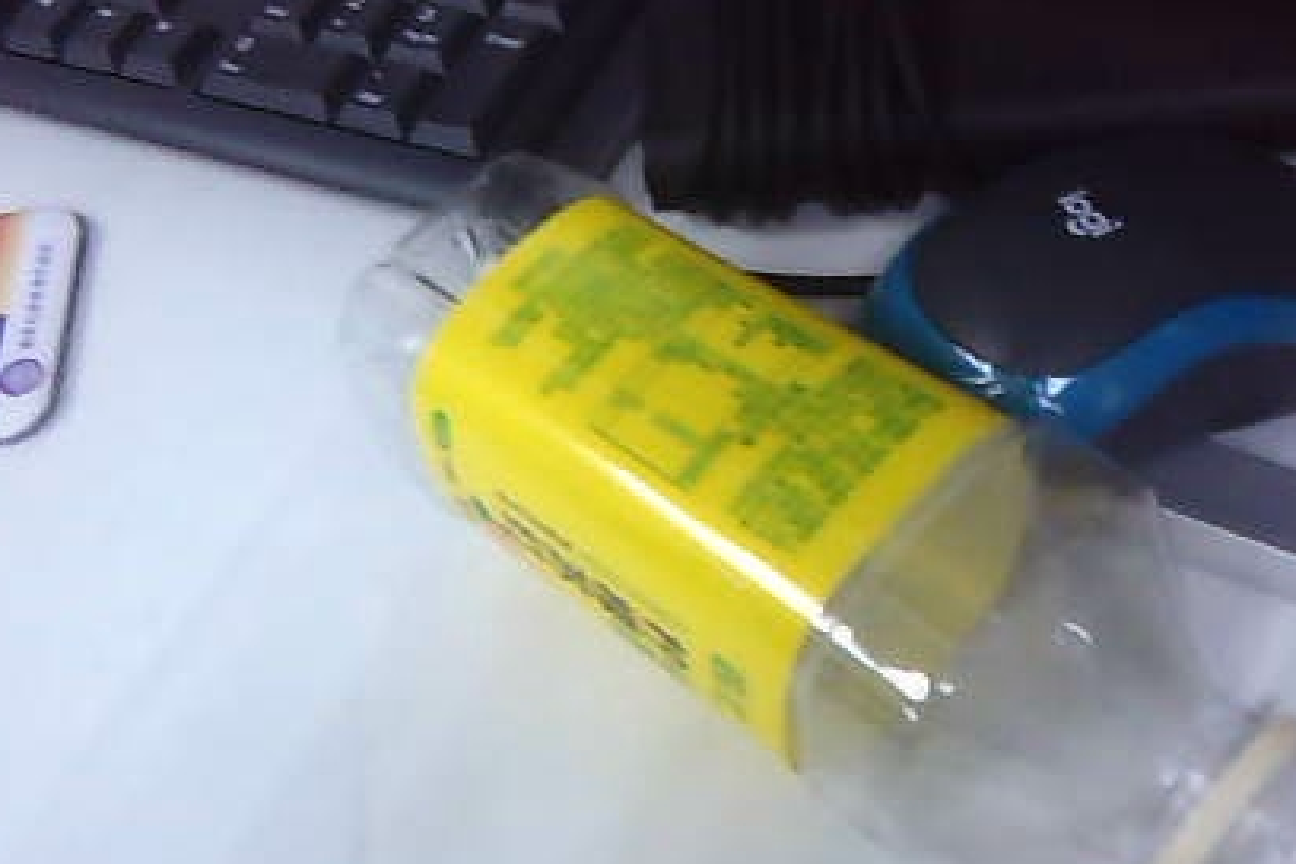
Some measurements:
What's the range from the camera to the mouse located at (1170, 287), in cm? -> 23.0 cm
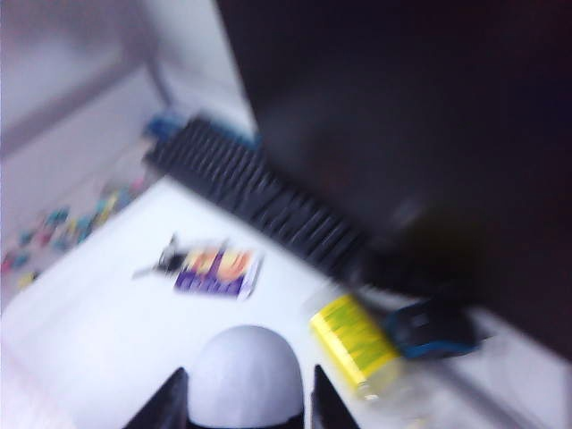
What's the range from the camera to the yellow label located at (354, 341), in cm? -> 40.8 cm
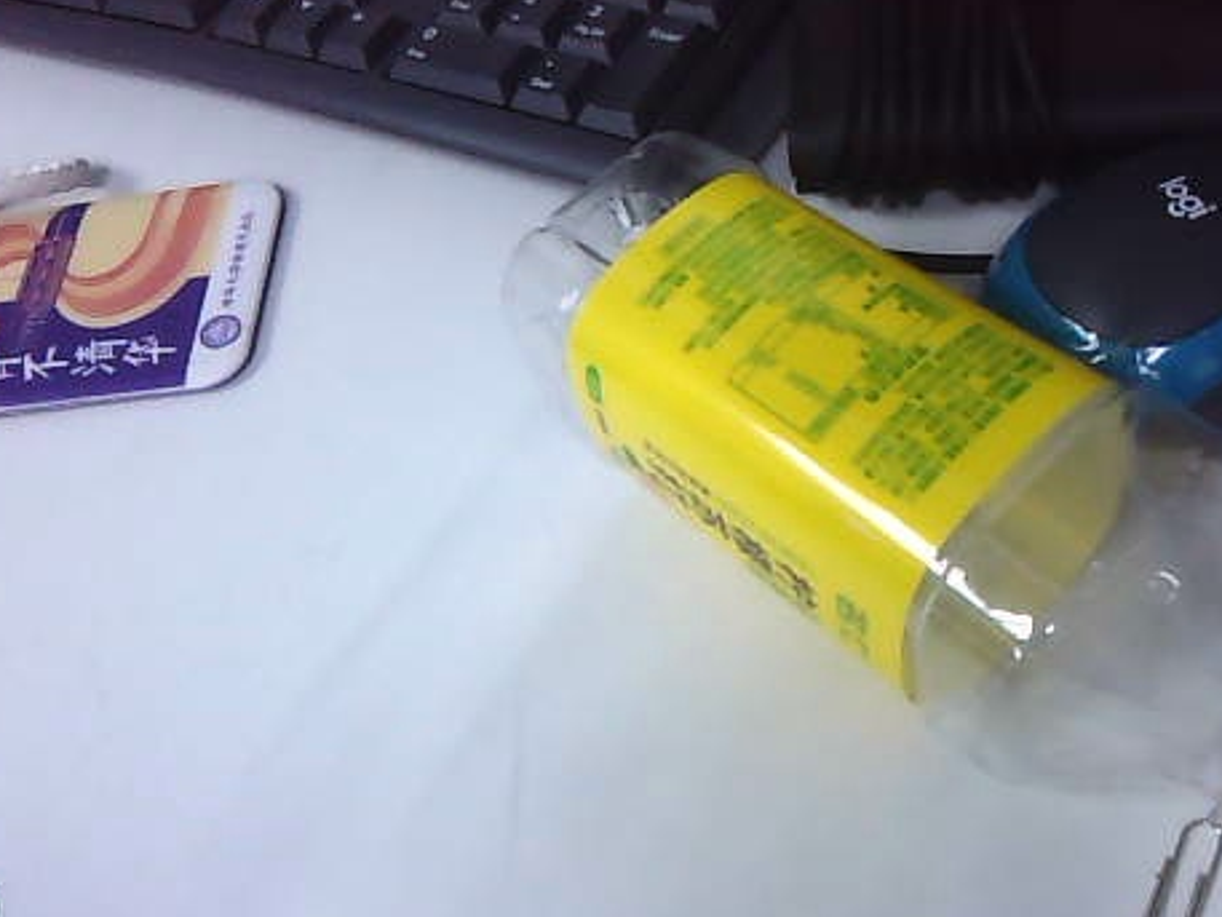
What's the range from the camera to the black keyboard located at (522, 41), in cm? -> 30.0 cm
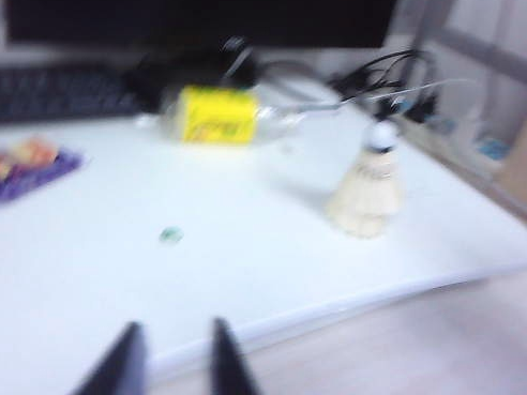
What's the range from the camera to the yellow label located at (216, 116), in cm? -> 55.3 cm
